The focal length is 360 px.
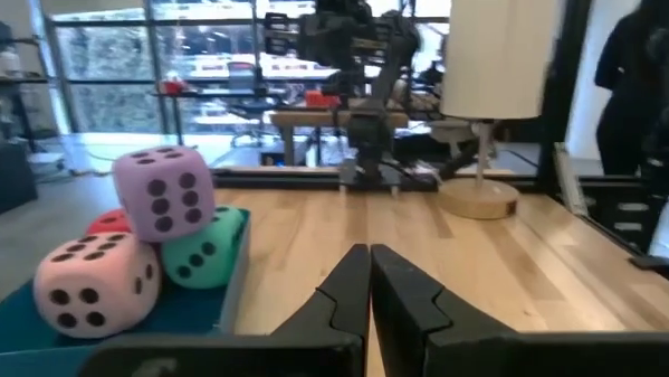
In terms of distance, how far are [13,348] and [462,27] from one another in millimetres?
648

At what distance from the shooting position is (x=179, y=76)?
460.3 cm

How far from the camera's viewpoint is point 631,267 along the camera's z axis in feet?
1.492

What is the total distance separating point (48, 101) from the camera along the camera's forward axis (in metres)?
4.557

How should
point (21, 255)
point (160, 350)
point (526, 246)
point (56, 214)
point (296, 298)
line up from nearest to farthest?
1. point (160, 350)
2. point (296, 298)
3. point (526, 246)
4. point (21, 255)
5. point (56, 214)

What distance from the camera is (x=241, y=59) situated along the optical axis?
449.0 centimetres

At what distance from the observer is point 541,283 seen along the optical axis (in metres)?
0.426

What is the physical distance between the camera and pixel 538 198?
704 mm

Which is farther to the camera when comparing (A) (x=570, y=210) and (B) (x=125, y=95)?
(B) (x=125, y=95)

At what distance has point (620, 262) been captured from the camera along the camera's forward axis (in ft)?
1.534

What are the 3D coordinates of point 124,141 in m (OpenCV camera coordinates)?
(-2.790, -0.622, 4.830)

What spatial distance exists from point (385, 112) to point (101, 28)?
513.8 centimetres

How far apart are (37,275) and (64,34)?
5.582 m

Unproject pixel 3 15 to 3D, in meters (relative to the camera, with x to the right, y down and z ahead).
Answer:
(-3.566, -1.867, 3.967)

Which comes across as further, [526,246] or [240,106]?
[240,106]

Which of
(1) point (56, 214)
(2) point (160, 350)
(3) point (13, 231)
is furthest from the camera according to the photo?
(1) point (56, 214)

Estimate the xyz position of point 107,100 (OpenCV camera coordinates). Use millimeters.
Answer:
(-2957, -1150, 4744)

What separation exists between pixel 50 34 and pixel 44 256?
12.204 feet

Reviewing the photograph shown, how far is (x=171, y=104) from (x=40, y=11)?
1.766 meters

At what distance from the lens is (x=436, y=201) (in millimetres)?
691

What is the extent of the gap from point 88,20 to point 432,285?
5.731 metres

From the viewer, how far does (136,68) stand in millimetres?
4615
